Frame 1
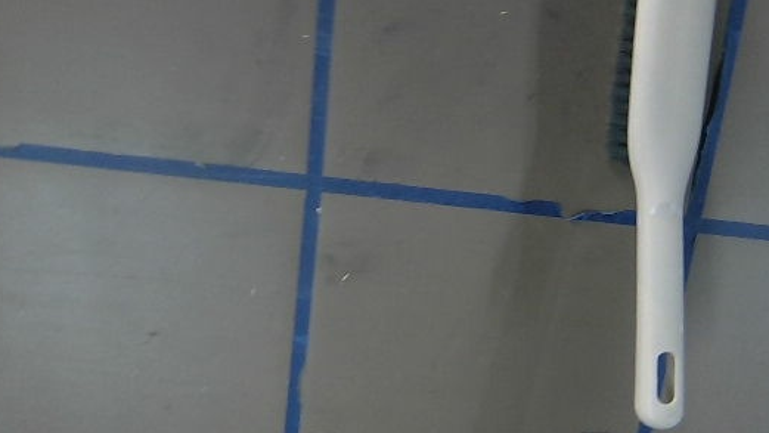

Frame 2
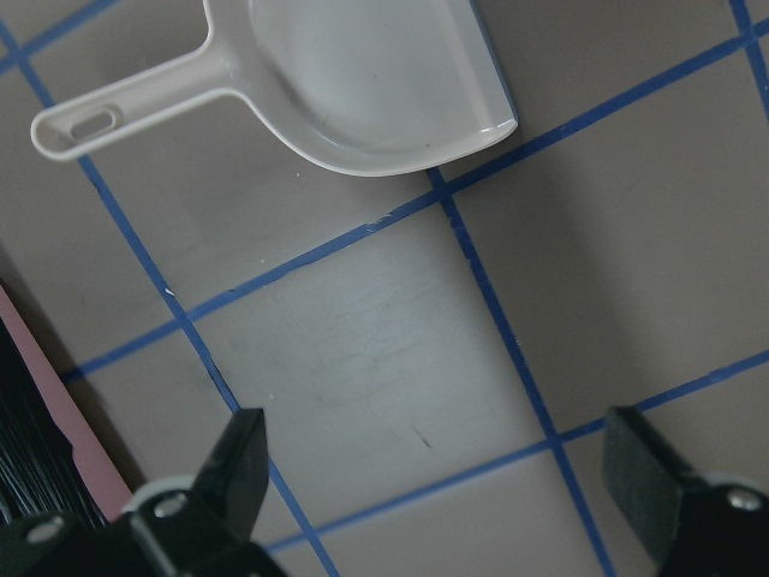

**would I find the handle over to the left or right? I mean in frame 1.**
Right.

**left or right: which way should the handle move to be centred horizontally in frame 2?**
Right.

